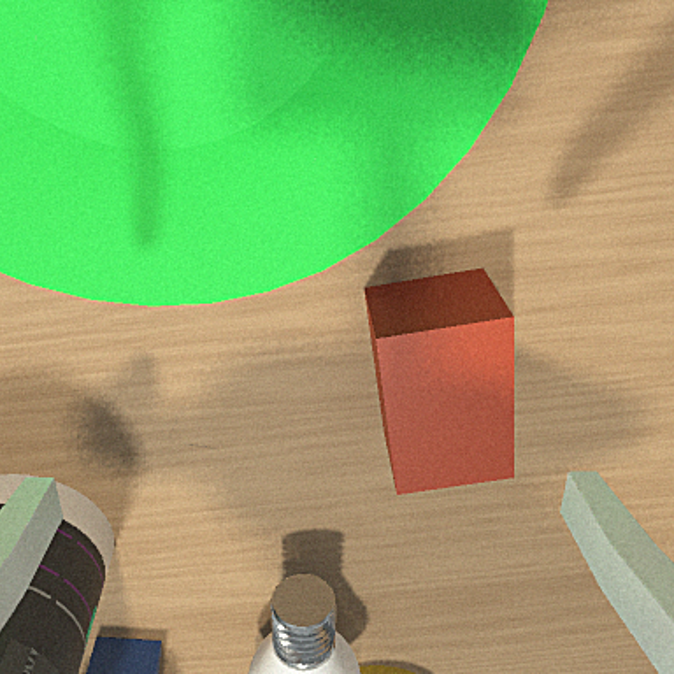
- Tell me how much farther the gripper must advance to line up with point (609, 609). (Unit: inches) Digits only.
= 4.1
- Tell me how much farther the gripper must advance to line up with the bulb. (Unit: inches) Digits only.
= 2.4
- Tell me how much farther the gripper must advance to line up with the block at (444, 380). (Unit: inches) Digits only.
= 2.2
- Tell me how much farther the gripper must advance to line up with point (83, 401). (Unit: inches) Digits only.
= 3.4
- Tell me how much farther the gripper must advance to line up with point (46, 657). (Unit: inches) Digits only.
= 1.1
- Camera view: the block at (444, 380) left or right of the gripper?
= right
